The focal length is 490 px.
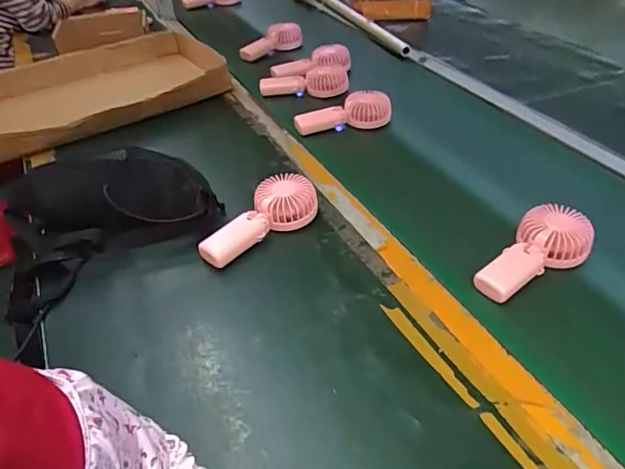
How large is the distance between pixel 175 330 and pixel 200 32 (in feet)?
3.715

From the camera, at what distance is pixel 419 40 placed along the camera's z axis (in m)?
1.389

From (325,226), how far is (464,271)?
0.194 meters

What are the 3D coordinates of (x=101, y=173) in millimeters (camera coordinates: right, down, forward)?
(-289, -84, 670)

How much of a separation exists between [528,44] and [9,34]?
125.0 cm

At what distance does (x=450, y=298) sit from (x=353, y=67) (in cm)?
73.8

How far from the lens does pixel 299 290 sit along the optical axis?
0.591 m

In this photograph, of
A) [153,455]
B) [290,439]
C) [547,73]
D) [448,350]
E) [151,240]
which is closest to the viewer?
[153,455]

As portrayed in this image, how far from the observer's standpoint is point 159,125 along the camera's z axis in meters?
0.852

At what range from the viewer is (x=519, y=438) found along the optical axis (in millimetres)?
442

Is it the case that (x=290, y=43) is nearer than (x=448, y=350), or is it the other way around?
(x=448, y=350)

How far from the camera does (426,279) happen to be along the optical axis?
0.597m

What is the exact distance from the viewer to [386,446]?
1.463ft

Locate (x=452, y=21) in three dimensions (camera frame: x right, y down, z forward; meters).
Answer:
(0.381, -0.580, 1.324)

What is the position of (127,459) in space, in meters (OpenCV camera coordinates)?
(-0.113, 0.138, 0.299)

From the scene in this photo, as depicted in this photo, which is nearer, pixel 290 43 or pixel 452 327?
pixel 452 327

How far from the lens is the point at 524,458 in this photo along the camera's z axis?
42.8 centimetres

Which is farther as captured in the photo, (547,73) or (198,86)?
(547,73)

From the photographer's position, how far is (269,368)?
0.512 meters

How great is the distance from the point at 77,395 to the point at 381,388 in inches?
11.87

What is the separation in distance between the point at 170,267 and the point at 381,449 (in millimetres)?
348

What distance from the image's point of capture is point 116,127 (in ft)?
2.754

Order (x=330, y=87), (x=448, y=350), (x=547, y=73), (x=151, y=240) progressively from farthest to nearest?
(x=547, y=73) → (x=330, y=87) → (x=151, y=240) → (x=448, y=350)
